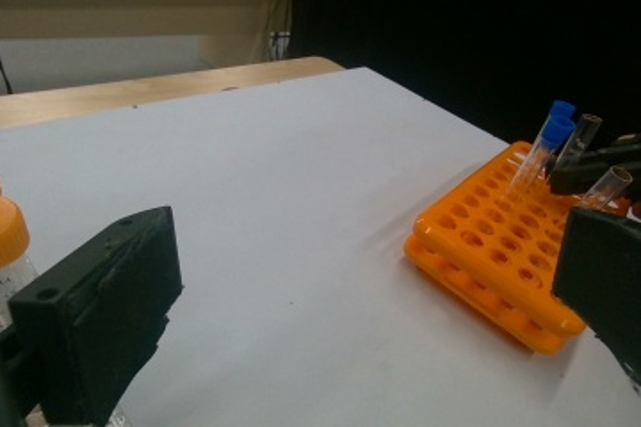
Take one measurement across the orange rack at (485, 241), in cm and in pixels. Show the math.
Actual size ≈ 13.6 cm
Edge pixels: (457, 187), (581, 329)
Size in pixels = √((581 − 457)² + (329 − 187)²) = 189 px
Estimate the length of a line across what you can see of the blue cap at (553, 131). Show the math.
Actual size ≈ 2.3 cm
Edge pixels: (542, 143), (567, 118)
Size in pixels = √((567 − 542)² + (143 − 118)²) = 35 px
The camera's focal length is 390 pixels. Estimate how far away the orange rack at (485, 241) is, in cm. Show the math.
Distance = focal length × actual size ÷ size in pixels = 390 × 13.6 ÷ 189 = 28.1 cm
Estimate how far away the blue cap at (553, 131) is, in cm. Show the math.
Distance = focal length × actual size ÷ size in pixels = 390 × 2.3 ÷ 35 = 25.6 cm
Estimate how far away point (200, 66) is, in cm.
209.8
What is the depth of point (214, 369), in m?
0.21
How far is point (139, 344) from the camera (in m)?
0.07
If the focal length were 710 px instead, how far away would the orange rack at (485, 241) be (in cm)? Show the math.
Distance = focal length × actual size ÷ size in pixels = 710 × 13.6 ÷ 189 = 51.1 cm
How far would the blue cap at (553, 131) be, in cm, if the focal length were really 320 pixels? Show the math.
Distance = focal length × actual size ÷ size in pixels = 320 × 2.3 ÷ 35 = 21.0 cm
